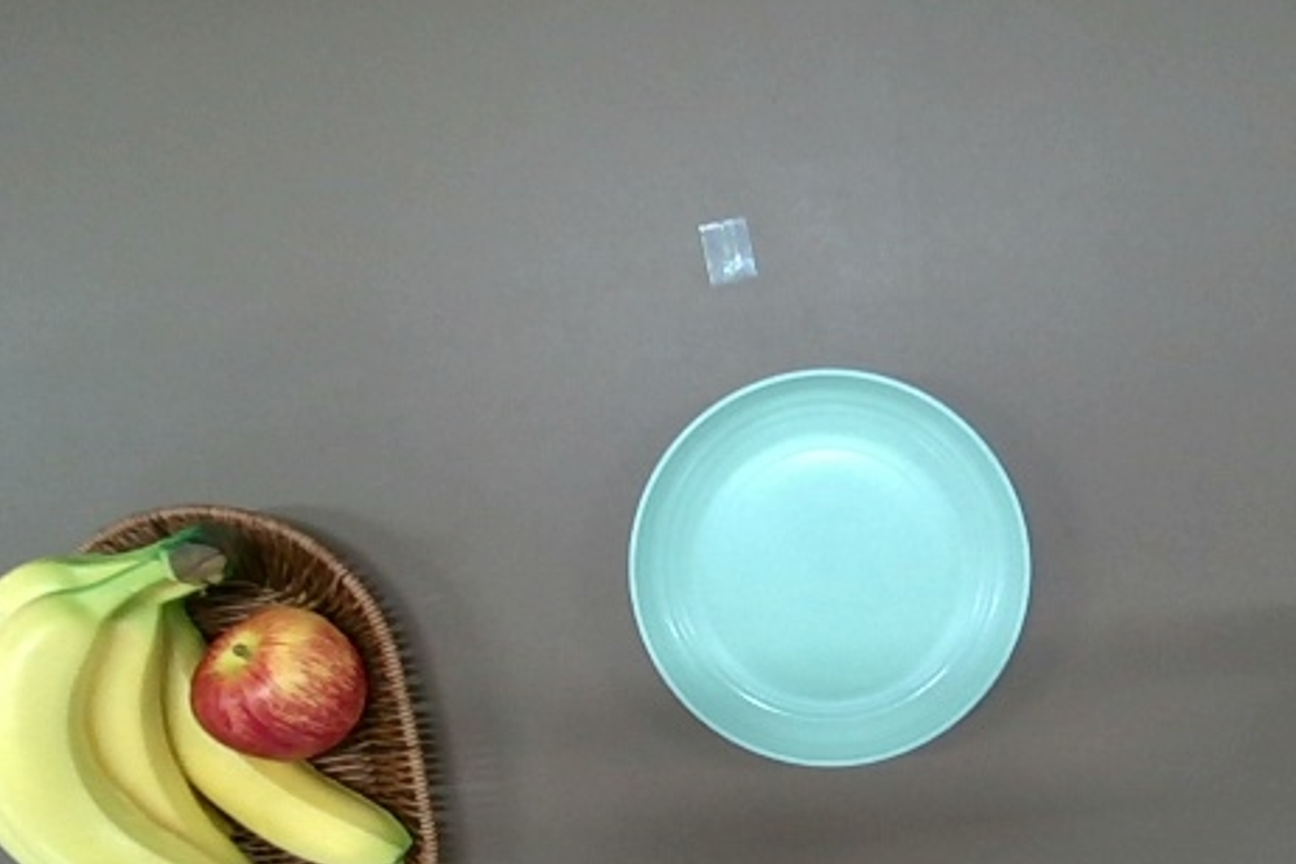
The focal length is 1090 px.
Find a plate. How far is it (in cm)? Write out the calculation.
Location: (828, 531)
Edge pixels: (629, 568), (1028, 568)
Span in the image = 1028 - 629 = 399 px
Actual span: about 19.7 cm
Distance = focal length * actual span / span in the image = 1090 * 19.7 / 399 = 53.8 cm
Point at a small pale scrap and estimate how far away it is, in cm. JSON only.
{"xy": [727, 256], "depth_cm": 54.8}
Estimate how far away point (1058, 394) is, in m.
0.548
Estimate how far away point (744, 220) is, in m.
0.545
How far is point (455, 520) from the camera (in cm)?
57.0
